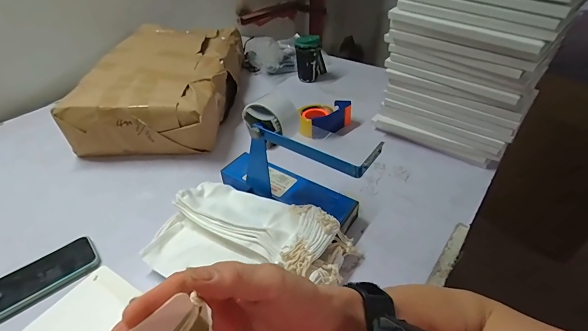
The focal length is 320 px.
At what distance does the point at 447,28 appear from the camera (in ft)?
1.989

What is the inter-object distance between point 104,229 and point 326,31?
72.90 inches

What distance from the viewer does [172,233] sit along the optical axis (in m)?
0.568

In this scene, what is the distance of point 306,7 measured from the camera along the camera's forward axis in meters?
1.717

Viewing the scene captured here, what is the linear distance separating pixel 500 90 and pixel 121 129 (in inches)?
31.27

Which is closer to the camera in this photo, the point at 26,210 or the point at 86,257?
the point at 86,257

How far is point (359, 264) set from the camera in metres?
0.542

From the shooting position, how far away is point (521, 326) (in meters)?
0.297

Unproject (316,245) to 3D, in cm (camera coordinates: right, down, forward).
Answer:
(3.4, 12.2, 48.7)

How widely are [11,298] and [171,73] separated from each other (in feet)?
1.822

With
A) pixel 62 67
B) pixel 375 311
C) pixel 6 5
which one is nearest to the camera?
pixel 375 311

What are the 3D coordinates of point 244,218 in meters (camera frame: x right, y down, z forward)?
(-0.091, 0.098, 0.589)

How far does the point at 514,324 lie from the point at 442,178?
43.8cm

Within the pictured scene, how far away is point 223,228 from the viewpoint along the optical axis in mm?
549

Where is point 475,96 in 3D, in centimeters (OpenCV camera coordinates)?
(36.8, -13.9, 64.8)

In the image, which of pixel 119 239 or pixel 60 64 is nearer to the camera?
pixel 119 239

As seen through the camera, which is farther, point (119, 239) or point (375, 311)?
point (119, 239)

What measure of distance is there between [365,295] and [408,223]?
387mm

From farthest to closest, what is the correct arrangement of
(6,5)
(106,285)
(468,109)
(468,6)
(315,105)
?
(6,5) > (315,105) > (468,109) > (468,6) > (106,285)

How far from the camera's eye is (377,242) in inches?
22.48

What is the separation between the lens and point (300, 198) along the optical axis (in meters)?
0.601

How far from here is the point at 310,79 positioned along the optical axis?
1.086 m

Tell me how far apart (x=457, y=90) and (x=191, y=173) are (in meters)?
0.628
